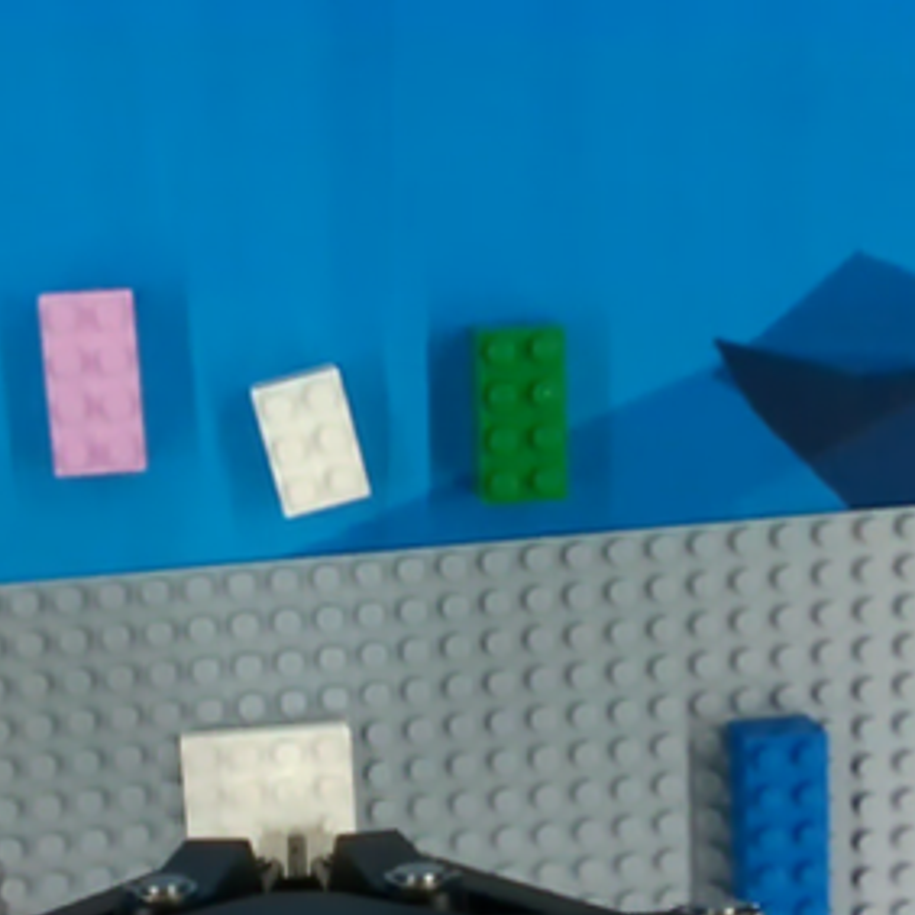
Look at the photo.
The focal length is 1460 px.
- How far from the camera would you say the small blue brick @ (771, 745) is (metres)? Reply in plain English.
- In this image, the depth of the small blue brick @ (771, 745) is roughly 0.276 m.
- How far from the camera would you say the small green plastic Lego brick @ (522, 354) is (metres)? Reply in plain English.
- In this image, the depth of the small green plastic Lego brick @ (522, 354) is roughly 0.262 m.
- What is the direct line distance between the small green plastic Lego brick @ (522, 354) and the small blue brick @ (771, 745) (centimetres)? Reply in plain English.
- The small green plastic Lego brick @ (522, 354) and the small blue brick @ (771, 745) sit about 8.9 cm from each other.
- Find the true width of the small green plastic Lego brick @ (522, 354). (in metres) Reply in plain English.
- The small green plastic Lego brick @ (522, 354) measures 0.016 m across.
